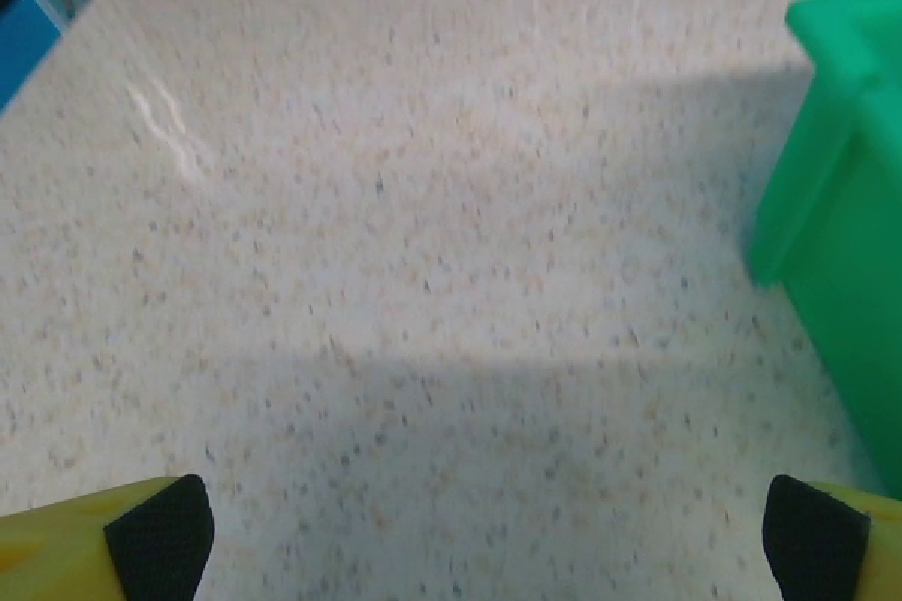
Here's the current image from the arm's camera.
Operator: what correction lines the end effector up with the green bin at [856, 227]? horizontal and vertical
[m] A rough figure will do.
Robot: Roughly 0.09 m right and 0.02 m up.
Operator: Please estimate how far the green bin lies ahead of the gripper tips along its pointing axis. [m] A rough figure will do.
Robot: The green bin is 0.07 m ahead.
